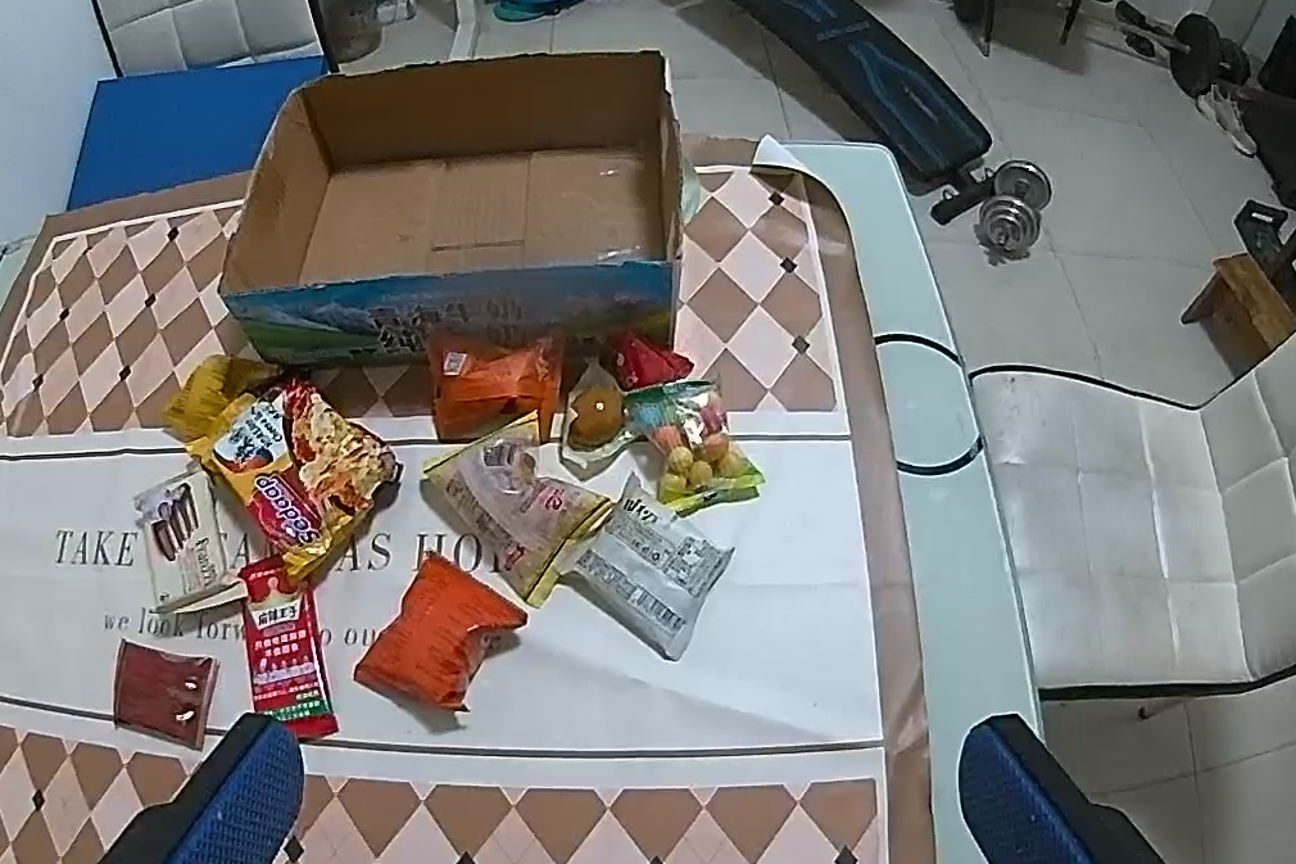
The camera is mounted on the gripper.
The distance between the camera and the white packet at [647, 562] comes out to 21.0 in.
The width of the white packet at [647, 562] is 3.4 in.
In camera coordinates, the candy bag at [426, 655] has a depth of 19.3 in.
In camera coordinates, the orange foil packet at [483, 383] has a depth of 22.2 in.
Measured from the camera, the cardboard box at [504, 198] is 27.2 in away.
